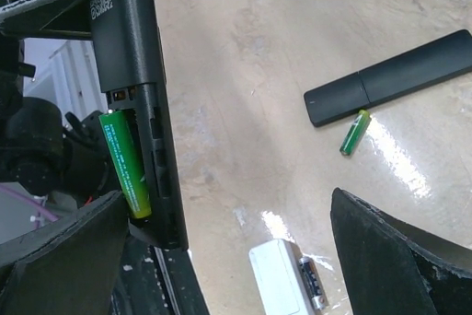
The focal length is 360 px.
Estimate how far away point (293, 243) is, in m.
0.325
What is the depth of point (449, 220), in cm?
27.5
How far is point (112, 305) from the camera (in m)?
0.385
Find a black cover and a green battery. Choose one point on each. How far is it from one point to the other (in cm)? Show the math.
Black cover: pixel (453, 55), depth ≈ 30.4 cm
Green battery: pixel (113, 122), depth ≈ 13.2 cm
Difference in the image plane ≈ 24.1 cm
Depth difference = 30.4 - 13.2 = 17.2 cm
Total distance = √(difference in the image plane² + depth difference²) = √(24.1² + 17.2²) = 29.6 cm
